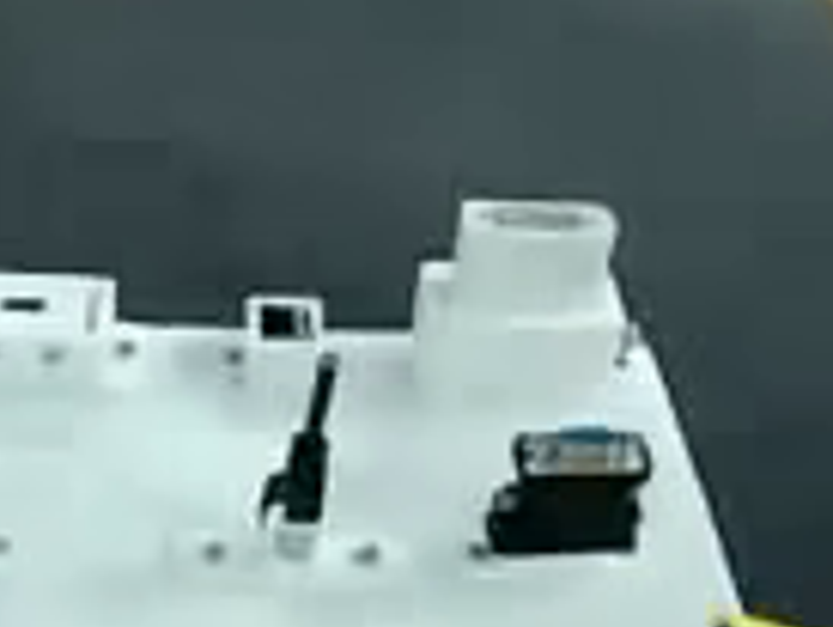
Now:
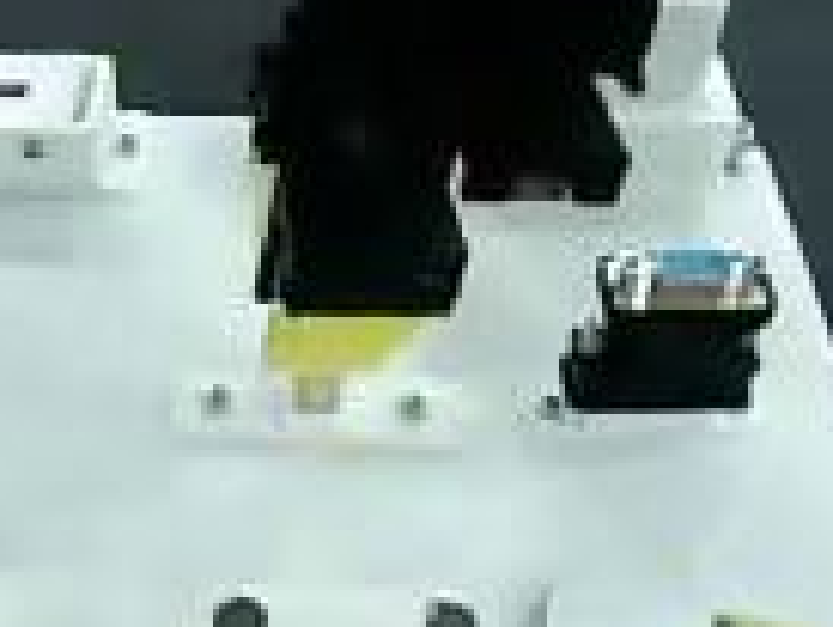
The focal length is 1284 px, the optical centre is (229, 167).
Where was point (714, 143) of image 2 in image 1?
[605, 342]
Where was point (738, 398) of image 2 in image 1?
[625, 542]
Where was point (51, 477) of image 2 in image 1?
[84, 614]
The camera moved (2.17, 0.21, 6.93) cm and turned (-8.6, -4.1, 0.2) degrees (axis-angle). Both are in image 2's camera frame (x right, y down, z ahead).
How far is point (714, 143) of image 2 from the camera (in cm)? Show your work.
Same point in image 1: (605, 342)
Lens distortion: too large to triangulate
Estimated depth ≈ 29.1 cm
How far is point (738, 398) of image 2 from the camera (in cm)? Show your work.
Same point in image 1: (625, 542)
Lens distortion: too large to triangulate
Estimated depth ≈ 24.0 cm
